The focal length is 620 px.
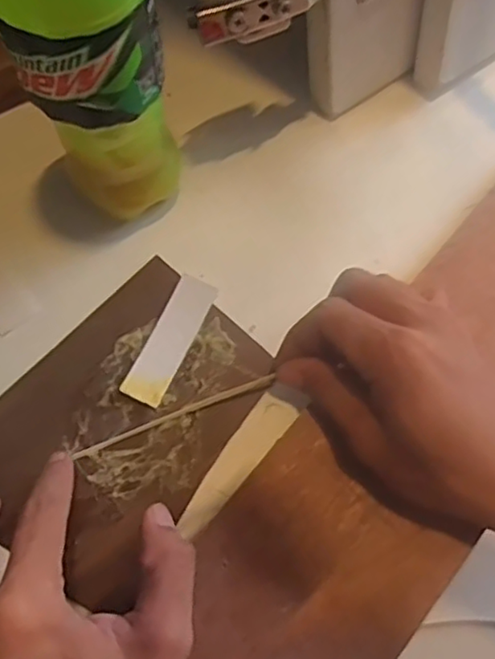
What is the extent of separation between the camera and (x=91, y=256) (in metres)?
0.367

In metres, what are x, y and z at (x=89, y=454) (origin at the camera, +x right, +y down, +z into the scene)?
(-0.083, 0.066, 0.331)

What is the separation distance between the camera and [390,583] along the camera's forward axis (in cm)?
29.8

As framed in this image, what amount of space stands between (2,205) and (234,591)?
25.2 centimetres

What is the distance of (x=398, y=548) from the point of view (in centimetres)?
30.5

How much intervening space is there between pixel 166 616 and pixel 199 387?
0.400ft

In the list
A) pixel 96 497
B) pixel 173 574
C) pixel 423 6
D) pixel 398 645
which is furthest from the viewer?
pixel 423 6

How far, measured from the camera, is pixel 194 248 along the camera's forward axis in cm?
36.8

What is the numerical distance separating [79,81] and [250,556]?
0.226 metres

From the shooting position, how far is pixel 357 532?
307mm

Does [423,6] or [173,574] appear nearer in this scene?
[173,574]

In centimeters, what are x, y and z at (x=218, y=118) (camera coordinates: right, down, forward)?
(-1.8, -13.5, 39.8)

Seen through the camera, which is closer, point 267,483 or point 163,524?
point 163,524

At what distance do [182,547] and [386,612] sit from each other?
0.108 m

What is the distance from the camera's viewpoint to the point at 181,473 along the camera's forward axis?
1.077 ft

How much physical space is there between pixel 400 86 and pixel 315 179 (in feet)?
0.303

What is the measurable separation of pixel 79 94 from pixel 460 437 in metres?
0.213

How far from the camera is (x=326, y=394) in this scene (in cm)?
30.2

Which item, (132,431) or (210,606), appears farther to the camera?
(132,431)

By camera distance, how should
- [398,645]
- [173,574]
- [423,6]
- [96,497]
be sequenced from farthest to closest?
[423,6] → [96,497] → [398,645] → [173,574]

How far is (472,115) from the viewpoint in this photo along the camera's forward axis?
406 millimetres

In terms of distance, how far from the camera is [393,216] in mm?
383

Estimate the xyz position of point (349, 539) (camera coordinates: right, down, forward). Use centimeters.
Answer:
(5.1, 10.5, 30.6)
